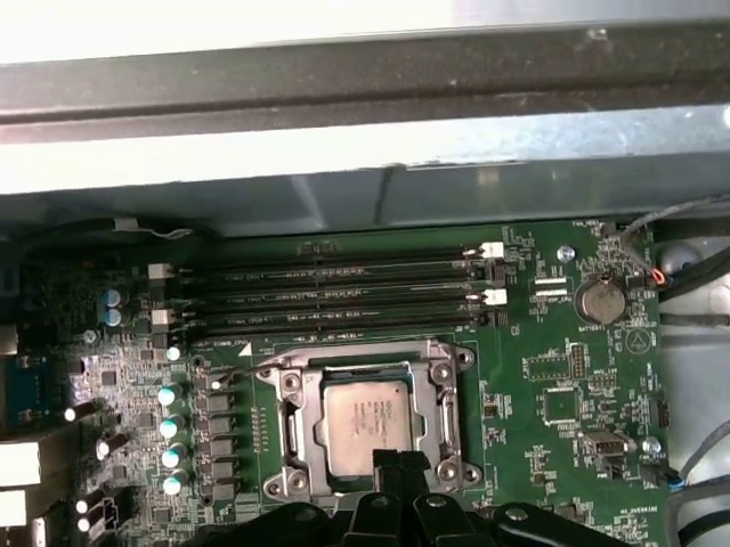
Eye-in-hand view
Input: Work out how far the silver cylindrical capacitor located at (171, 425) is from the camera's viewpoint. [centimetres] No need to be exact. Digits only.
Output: 20
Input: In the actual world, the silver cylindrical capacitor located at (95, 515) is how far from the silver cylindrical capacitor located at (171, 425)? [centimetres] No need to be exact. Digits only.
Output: 5
